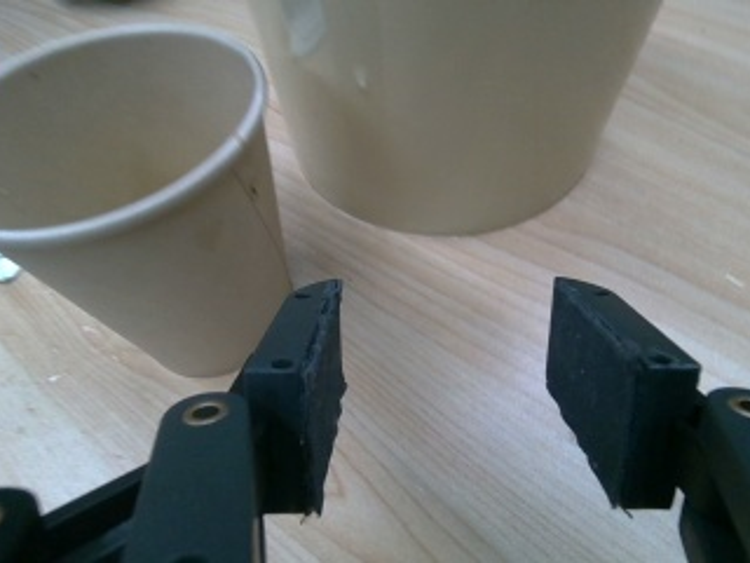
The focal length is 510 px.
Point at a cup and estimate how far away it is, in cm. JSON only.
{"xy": [104, 186], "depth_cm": 15.3}
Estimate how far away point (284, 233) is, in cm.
19.9
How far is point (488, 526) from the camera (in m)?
0.138
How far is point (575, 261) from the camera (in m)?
0.186
